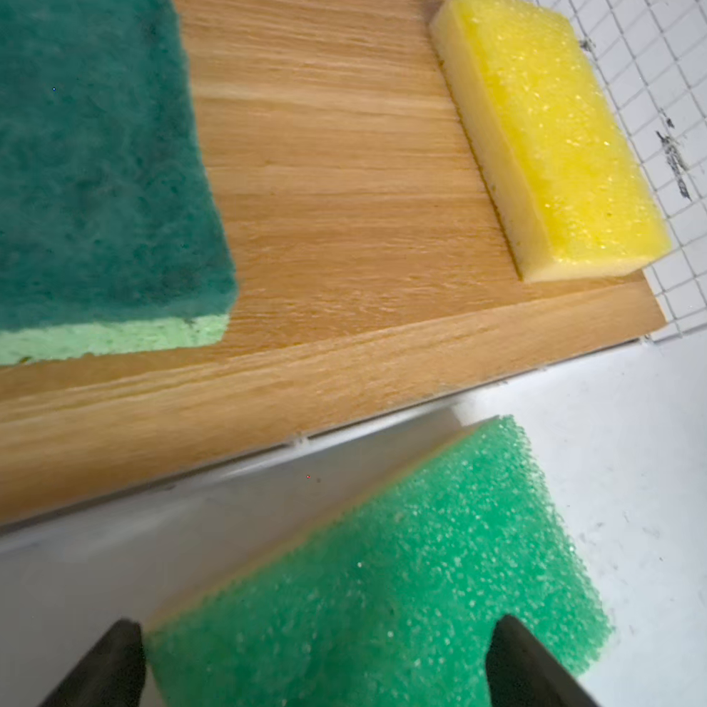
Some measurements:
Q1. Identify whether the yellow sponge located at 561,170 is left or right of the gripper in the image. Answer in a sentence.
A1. To bring the tool in line with the yellow sponge located at 561,170, nudge it right.

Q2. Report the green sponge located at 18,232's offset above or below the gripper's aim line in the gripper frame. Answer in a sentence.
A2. For the arm to point straight at the green sponge located at 18,232, its up/down shift in the tool frame is 0.068 m up.

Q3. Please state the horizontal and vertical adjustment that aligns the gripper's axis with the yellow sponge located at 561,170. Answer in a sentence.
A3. Aligning the claw with the yellow sponge located at 561,170 in the gripper's own frame takes 0.094 m right and 0.068 m up.

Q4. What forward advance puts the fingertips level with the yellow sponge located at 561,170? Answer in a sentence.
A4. Moving straight along its axis, the tool tip reaches the level of the yellow sponge located at 561,170 after 0.126 m.

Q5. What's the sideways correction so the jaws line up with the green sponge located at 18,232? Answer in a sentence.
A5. Seen from the wrist camera, the green sponge located at 18,232 is offset from the fingertips by 0.053 m left.

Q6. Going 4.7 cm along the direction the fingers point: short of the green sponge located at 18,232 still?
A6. no

